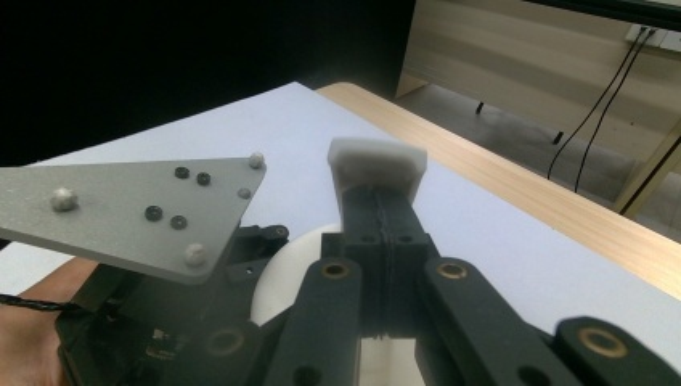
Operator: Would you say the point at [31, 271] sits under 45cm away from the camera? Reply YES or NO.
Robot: YES
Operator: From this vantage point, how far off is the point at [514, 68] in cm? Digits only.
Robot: 127.2
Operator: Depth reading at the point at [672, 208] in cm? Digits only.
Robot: 140.7
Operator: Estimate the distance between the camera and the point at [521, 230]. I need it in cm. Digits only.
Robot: 30.9
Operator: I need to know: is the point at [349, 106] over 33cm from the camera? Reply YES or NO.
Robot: YES
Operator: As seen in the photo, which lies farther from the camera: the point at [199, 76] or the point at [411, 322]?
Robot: point at [199, 76]
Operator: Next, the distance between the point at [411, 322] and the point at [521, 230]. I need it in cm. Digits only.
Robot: 27.1
